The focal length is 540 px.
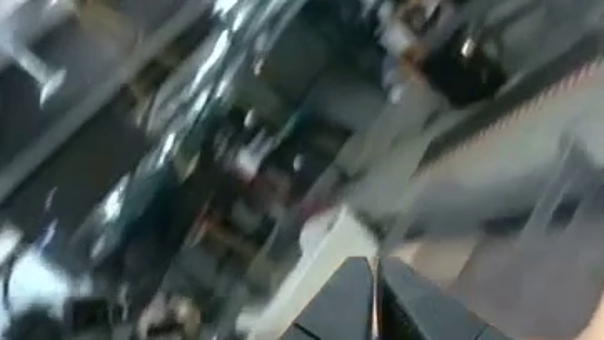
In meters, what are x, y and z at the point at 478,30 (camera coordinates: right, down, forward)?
(1.106, -0.872, 3.397)

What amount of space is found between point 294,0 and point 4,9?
6.119 ft

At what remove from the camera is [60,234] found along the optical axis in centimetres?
357.1

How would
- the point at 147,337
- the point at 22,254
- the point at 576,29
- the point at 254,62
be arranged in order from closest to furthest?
the point at 147,337, the point at 576,29, the point at 22,254, the point at 254,62

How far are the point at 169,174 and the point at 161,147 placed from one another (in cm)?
19.1

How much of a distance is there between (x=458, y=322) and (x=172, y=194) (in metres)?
3.773

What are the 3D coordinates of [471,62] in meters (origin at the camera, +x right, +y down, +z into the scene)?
(1.073, -0.679, 3.424)

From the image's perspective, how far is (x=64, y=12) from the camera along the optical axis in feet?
12.316

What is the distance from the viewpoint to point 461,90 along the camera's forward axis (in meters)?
3.538

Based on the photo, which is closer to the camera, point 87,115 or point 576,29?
point 576,29

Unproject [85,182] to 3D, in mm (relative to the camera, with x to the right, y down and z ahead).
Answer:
(-1416, 86, 3656)

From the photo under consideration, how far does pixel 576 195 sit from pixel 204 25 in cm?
378.9

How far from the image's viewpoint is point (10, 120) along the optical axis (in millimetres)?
3603

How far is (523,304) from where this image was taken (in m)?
0.369

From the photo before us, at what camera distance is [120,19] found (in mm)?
3843

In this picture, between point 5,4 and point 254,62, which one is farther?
point 254,62

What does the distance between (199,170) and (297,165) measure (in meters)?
0.680

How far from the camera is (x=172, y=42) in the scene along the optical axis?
388.6 centimetres

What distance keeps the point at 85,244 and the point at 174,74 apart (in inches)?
50.70

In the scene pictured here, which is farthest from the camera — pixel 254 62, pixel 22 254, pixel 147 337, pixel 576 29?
pixel 254 62

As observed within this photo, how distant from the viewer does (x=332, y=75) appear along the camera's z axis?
400.7 cm

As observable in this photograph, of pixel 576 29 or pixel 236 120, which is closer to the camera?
pixel 576 29

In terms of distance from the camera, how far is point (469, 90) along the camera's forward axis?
3.517m
